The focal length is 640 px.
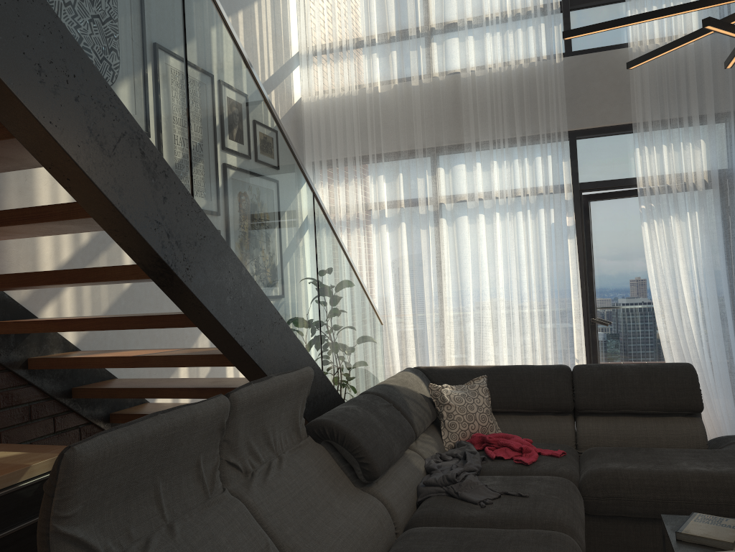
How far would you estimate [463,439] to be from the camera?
3411mm

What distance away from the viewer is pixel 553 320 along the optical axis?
16.9 feet

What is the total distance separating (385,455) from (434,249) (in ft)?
10.1

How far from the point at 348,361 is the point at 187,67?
6.00 feet

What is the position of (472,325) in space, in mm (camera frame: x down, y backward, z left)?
(413, -5342, -882)

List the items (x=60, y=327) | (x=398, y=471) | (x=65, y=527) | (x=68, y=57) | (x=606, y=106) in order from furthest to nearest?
(x=606, y=106)
(x=398, y=471)
(x=60, y=327)
(x=68, y=57)
(x=65, y=527)

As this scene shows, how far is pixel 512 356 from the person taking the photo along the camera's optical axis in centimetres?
527

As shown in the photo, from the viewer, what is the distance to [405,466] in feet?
9.22

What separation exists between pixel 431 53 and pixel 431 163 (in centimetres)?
99

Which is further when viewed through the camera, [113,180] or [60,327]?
[60,327]

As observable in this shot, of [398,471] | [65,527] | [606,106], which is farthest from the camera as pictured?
[606,106]

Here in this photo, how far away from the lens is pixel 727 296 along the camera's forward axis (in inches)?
186

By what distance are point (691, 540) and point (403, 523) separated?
1017 mm

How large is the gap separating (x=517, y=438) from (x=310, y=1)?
14.3ft

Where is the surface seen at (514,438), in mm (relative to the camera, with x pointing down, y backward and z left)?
(827, -3238, -747)

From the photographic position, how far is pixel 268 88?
5326 mm

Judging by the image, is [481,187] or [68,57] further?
[481,187]

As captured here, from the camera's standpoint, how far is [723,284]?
4740mm

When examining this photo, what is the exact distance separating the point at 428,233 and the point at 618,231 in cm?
162

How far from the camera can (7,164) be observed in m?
1.85

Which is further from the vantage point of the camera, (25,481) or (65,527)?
(25,481)

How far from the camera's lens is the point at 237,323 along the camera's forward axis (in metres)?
2.25

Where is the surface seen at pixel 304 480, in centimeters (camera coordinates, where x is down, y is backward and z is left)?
(71, -220, 22)
